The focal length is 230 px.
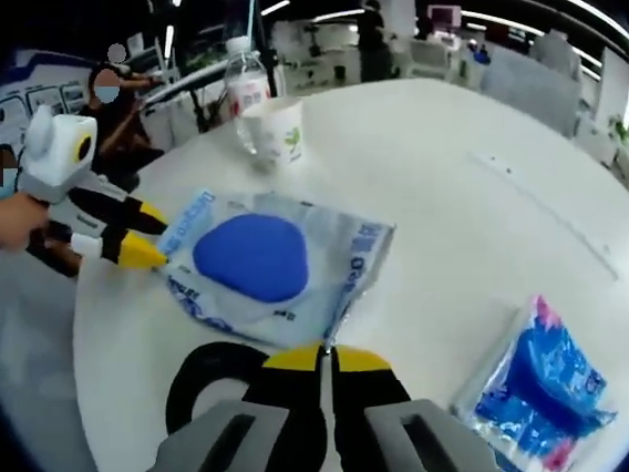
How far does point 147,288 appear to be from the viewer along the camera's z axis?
183mm

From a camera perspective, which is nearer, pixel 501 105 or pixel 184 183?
pixel 184 183

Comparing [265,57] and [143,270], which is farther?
[265,57]

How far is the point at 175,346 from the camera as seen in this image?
0.14 meters

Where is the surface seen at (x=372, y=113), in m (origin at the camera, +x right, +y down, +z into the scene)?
(0.110, -0.236, 0.399)

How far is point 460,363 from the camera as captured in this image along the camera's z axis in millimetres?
111

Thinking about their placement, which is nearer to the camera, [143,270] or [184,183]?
[143,270]

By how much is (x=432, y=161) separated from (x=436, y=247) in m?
0.15

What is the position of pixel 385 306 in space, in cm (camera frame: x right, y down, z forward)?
(4.8, 4.7, 14.9)

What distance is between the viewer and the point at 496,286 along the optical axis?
0.14 meters

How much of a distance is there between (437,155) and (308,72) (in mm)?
4582

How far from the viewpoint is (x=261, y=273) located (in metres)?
0.17

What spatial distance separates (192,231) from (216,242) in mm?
44

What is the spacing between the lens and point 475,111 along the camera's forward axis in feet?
1.37

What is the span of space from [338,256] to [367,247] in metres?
0.02

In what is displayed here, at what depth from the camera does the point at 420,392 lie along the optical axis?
10.5 centimetres

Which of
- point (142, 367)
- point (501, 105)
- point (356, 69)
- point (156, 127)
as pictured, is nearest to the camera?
point (142, 367)

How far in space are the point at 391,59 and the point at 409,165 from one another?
3.49 meters

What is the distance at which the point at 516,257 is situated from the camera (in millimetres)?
152

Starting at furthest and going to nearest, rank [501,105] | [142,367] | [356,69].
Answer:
[356,69], [501,105], [142,367]

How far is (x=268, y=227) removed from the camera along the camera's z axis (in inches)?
7.79

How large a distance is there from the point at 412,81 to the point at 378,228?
2.562ft

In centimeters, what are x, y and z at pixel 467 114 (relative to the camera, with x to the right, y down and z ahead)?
(34.3, -27.9, 39.6)
